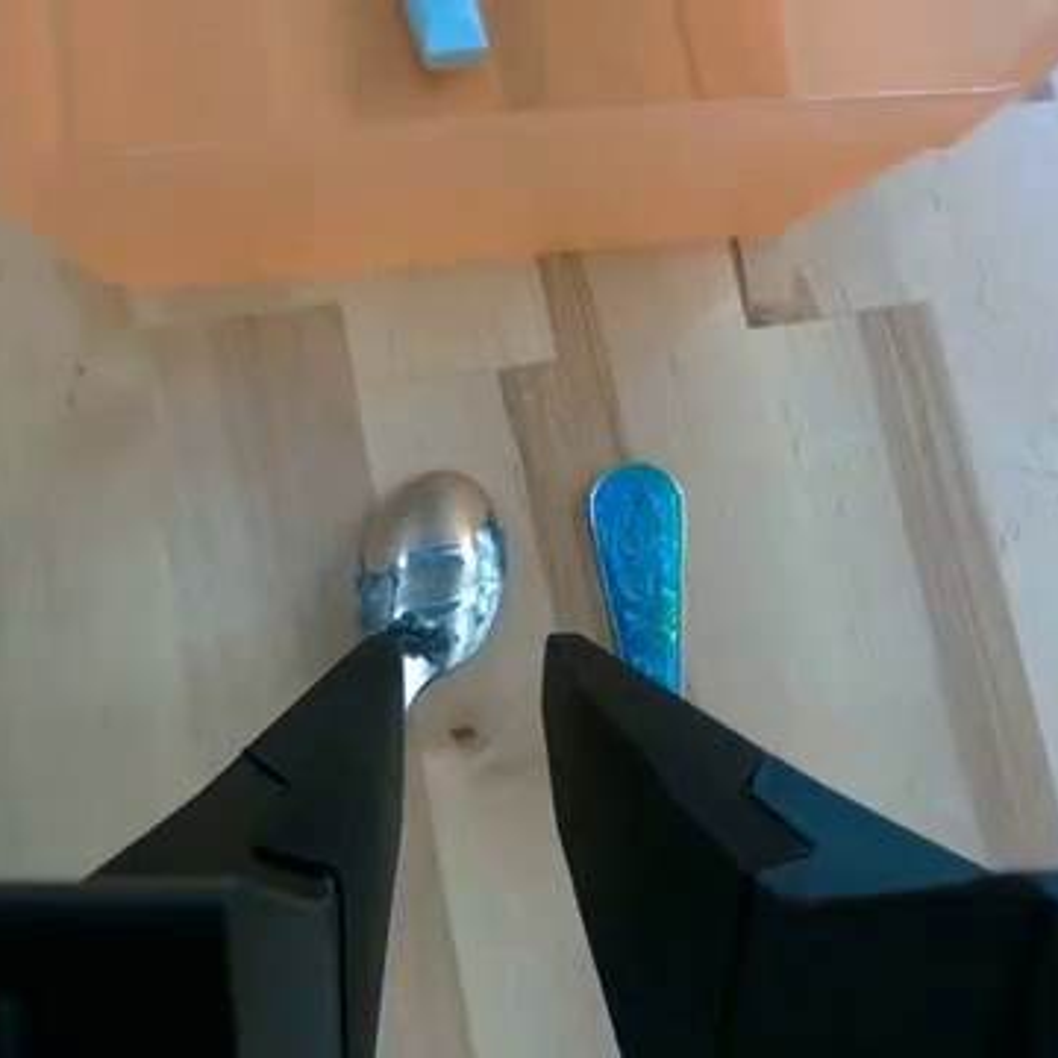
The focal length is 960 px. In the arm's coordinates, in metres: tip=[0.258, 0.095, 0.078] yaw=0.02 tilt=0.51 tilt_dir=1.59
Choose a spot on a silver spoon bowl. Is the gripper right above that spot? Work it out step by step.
Silver spoon bowl: at (433, 565)
Spot straight below the gripper: (459, 680)
Offset right in the image: about -0.005 m
Offset up in the image: about 0.023 m
Image right, in the arm's axes = (cos(yaw), sin(yaw)) = (cos(0.02), sin(0.02)) = (1.000, 0.020)
Image up, in the arm's axes = (-sin(yaw), cos(yaw)) = (-0.020, 1.000)
Move = offset right * image right + offset up * image up = -0.005 * (1.000, 0.020) + 0.023 * (-0.020, 1.000) = (-0.005, 0.023) m
Goal = tip + move = (0.258, 0.095) + (-0.005, 0.023) = (0.253, 0.118) m
Length of the move = sqrt((-0.005)^2 + 0.023^2) = 0.024 m
Lined up (within 0.02 m)? 0.024 >= 0.02, so no
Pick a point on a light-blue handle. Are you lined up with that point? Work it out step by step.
Light-blue handle: at (636, 574)
Spot straight below the gripper: (459, 680)
Offset right in the image: about 0.037 m
Offset up in the image: about 0.021 m
Image right, in the arm's axes = (cos(yaw), sin(yaw)) = (cos(0.02), sin(0.02)) = (1.000, 0.020)
Image up, in the arm's axes = (-sin(yaw), cos(yaw)) = (-0.020, 1.000)
Move = offset right * image right + offset up * image up = 0.037 * (1.000, 0.020) + 0.021 * (-0.020, 1.000) = (0.037, 0.022) m
Goal = tip + move = (0.258, 0.095) + (0.037, 0.022) = (0.295, 0.117) m
Length of the move = sqrt(0.037^2 + 0.022^2) = 0.043 m
Lined up (within 0.02 m)? 0.043 >= 0.02, so no
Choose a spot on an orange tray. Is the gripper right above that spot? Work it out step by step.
Orange tray: at (204, 177)
Spot straight below the gripper: (459, 680)
Offset right in the image: about -0.041 m
Offset up in the image: about 0.076 m
Image right, in the arm's axes = (cos(yaw), sin(yaw)) = (cos(0.02), sin(0.02)) = (1.000, 0.020)
Image up, in the arm's axes = (-sin(yaw), cos(yaw)) = (-0.020, 1.000)
Move = offset right * image right + offset up * image up = -0.041 * (1.000, 0.020) + 0.076 * (-0.020, 1.000) = (-0.043, 0.075) m
Goal = tip + move = (0.258, 0.095) + (-0.043, 0.075) = (0.215, 0.170) m
Length of the move = sqrt((-0.043)^2 + 0.075^2) = 0.086 m
Lined up (within 0.02 m)? 0.086 >= 0.02, so no
